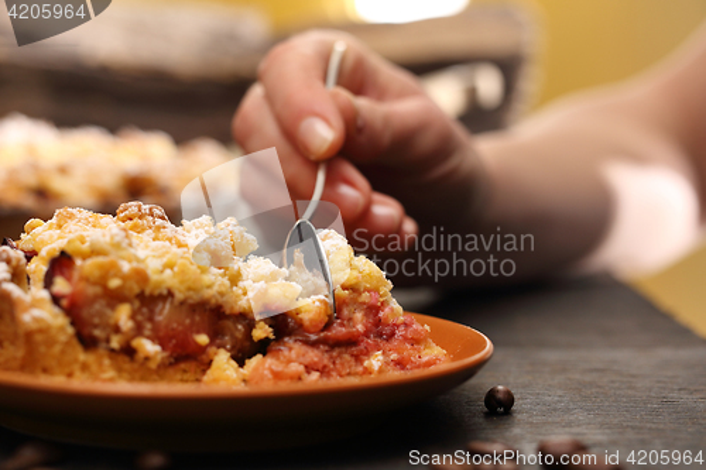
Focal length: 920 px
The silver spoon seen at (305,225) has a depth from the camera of 38.5 cm.
